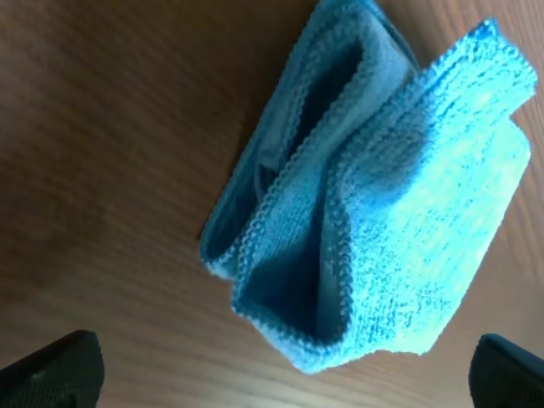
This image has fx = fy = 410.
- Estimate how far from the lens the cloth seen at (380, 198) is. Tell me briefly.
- The range from the camera to the cloth seen at (380, 198) is 13.5 cm.
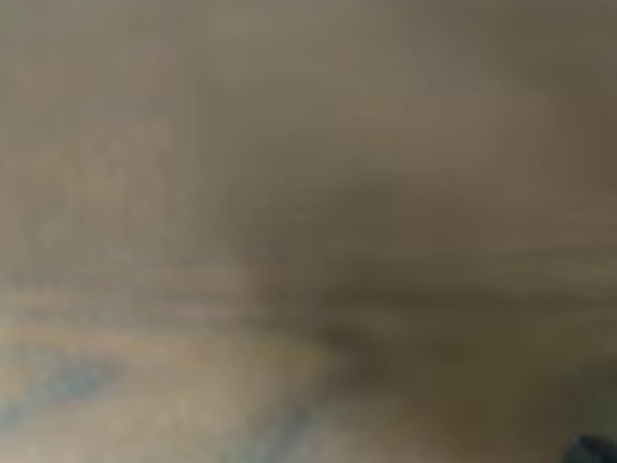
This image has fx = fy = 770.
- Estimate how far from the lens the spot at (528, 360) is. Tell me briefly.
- The range from the camera to the spot at (528, 360) is 24.3 cm.
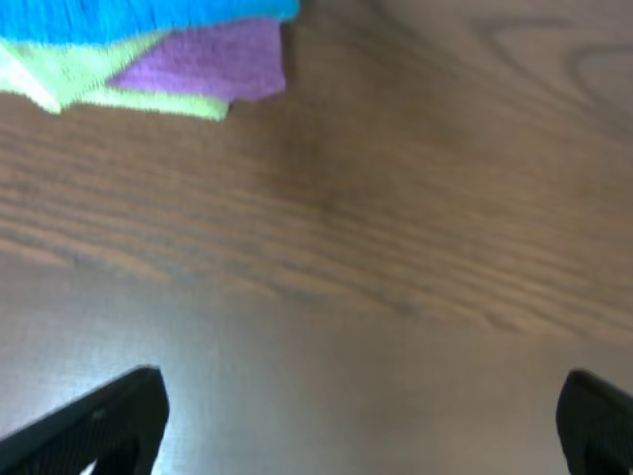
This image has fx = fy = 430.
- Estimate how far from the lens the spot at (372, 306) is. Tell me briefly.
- The range from the camera to the spot at (372, 306) is 32.3 cm.
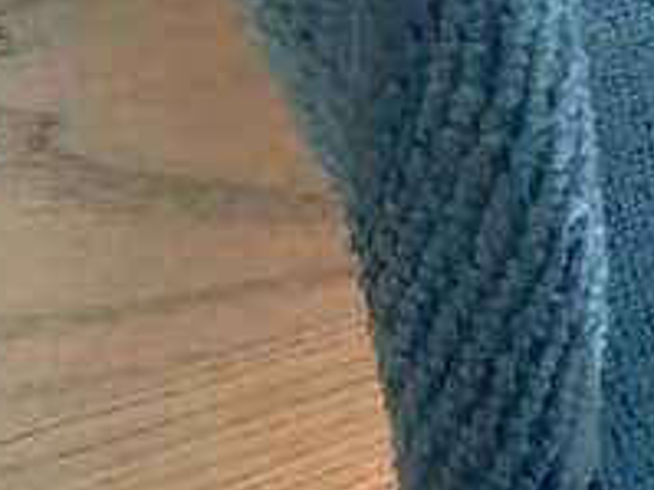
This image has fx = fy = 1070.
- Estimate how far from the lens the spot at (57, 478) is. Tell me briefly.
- The range from the camera to the spot at (57, 478) is 17.7 cm.
